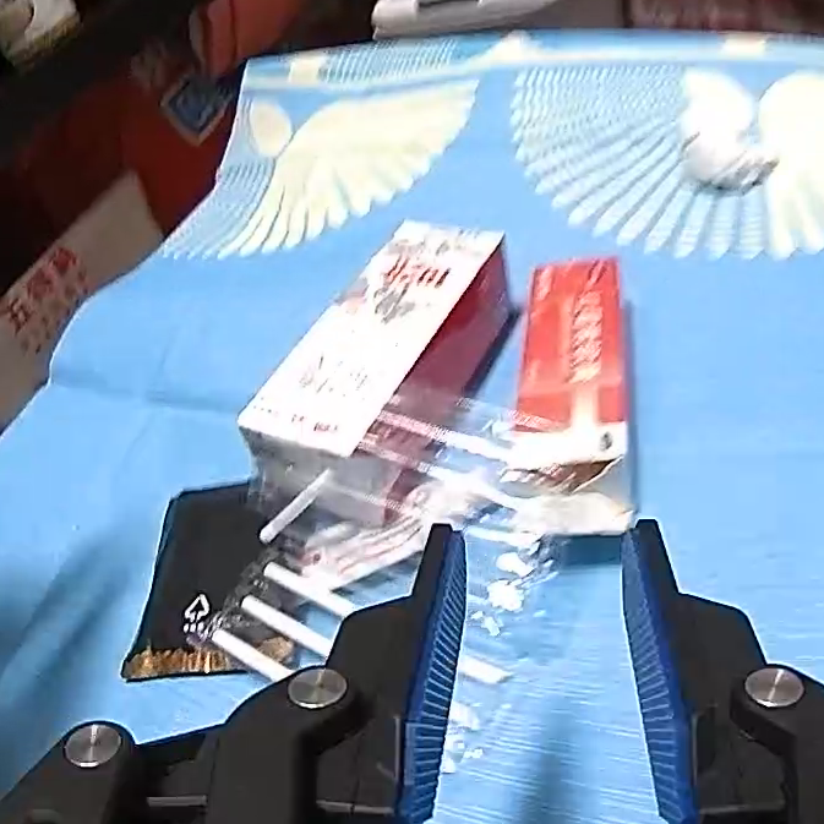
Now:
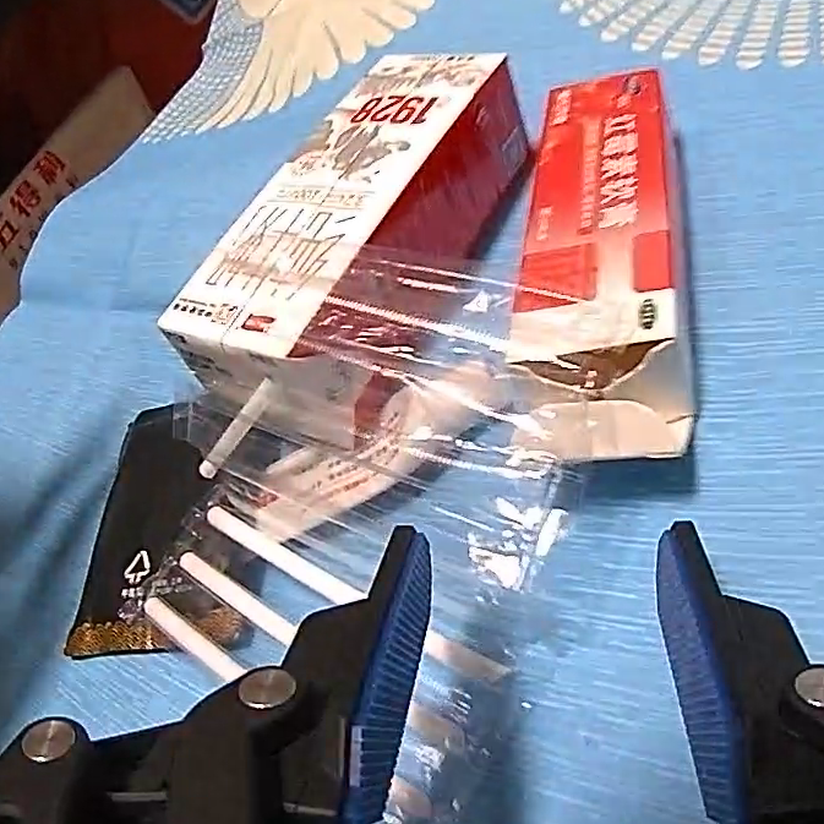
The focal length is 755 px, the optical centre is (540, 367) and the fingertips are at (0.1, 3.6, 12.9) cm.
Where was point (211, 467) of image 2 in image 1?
[271, 531]
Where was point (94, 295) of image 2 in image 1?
[130, 386]
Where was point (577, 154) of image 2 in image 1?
[557, 321]
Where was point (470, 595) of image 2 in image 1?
[484, 621]
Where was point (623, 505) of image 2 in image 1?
[587, 569]
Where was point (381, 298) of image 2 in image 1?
[416, 417]
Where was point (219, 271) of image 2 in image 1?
[290, 386]
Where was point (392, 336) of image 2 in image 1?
[424, 444]
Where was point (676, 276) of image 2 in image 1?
[626, 413]
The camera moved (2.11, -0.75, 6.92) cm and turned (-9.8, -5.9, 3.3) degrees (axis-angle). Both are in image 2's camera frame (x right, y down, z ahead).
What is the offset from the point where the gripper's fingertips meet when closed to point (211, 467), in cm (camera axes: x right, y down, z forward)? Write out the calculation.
Match in image 1: (271, 531)
Lens distortion: noticeable, but triangulation still works here
Without the rotation = (271, 531) rotated by (9.8, 5.9, -3.3) degrees = (367, 409)
Parallax in x = 367 − 211 = 156 px
Pixels from centre = 367 − 540 = -173 px
Depth = (focal length × move right − pixels from centre × move ahead) ÷ parallax = (755 × 2.11 − (-173) × 6.92) ÷ 156 = (1593.05 − (-1197.16)) ÷ 156 = 2790.21 ÷ 156 = 17.9 cm
Right of the camera ≈ -8.4 cm
Down from the camera ≈ 2.6 cm
From the fingertips = (right, down, depth) − fingertips = (-8.4, 2.6, 17.9) − (0.1, 3.6, 12.9) = (-8.5, -1.0, 5.0) cm
Would closing now pinch that exact spot? no
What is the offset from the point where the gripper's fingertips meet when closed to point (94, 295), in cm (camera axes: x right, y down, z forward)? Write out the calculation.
Match in image 1: (130, 386)
Lens distortion: too large to triangulate
Depth by eye ≈ 27.7 cm
Right of the camera ≈ -18.8 cm
Down from the camera ≈ -3.0 cm
From the fingertips = (right, down, depth) − fingertips = (-18.8, -3.0, 27.7) − (0.1, 3.6, 12.9) = (-18.9, -6.6, 14.8) cm
Would closing now pinch that exact spot? no
